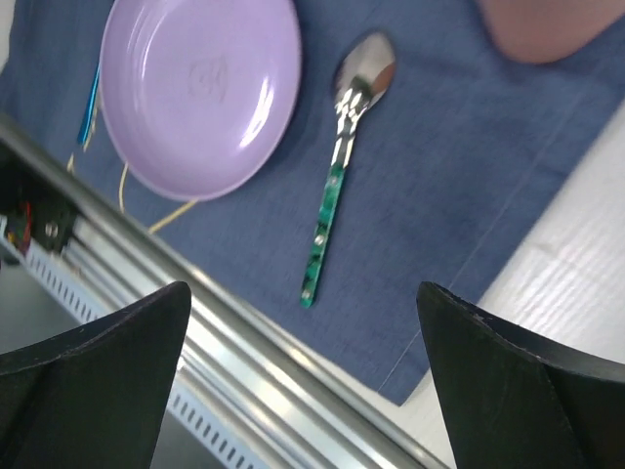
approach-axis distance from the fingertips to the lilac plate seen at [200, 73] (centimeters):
24
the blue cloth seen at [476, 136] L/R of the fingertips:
right
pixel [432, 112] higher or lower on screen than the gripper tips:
higher
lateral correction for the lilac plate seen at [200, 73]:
left
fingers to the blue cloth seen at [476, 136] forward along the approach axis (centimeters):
13
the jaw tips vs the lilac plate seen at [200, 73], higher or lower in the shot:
lower
